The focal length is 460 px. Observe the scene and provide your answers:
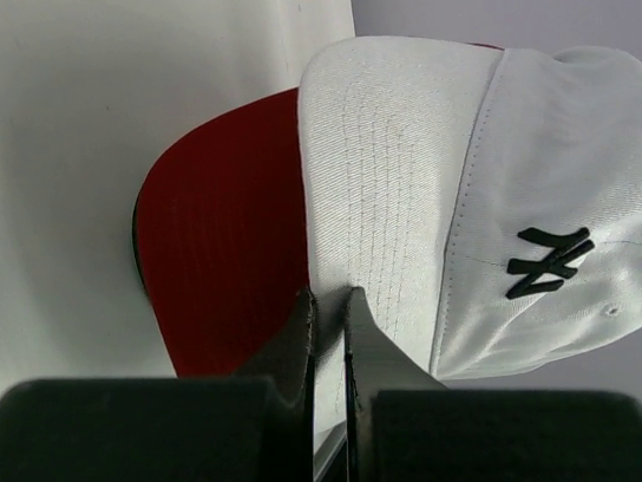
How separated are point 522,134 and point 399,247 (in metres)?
0.061

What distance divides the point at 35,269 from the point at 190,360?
0.096 metres

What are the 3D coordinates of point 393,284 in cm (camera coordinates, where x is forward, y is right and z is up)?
(15.1, 2.4, -1.4)

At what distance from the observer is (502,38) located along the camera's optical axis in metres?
0.608

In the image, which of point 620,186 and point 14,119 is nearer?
point 620,186

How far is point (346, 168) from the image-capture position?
0.457 ft

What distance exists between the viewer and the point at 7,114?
207 millimetres

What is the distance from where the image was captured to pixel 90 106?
0.245 meters

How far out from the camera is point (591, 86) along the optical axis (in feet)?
0.546

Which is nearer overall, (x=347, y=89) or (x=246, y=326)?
(x=347, y=89)

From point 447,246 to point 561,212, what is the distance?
4.1 cm

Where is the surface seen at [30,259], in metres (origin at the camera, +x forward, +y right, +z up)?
(0.212, -0.132, -0.008)

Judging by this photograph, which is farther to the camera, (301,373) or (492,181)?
(492,181)

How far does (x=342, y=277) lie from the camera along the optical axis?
14.2 cm

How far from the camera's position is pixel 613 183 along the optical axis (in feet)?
0.510

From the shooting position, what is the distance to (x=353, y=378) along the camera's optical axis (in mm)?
79

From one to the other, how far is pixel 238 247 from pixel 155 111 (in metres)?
0.164

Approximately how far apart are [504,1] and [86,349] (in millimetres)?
631

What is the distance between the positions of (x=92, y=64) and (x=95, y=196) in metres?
0.070

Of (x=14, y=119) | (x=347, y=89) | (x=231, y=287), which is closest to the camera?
(x=347, y=89)

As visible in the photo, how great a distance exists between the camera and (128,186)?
26.4 centimetres

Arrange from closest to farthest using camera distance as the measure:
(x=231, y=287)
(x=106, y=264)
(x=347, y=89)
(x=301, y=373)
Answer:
(x=301, y=373) < (x=347, y=89) < (x=231, y=287) < (x=106, y=264)

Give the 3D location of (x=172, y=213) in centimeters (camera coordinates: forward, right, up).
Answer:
(16.8, -5.3, 1.0)
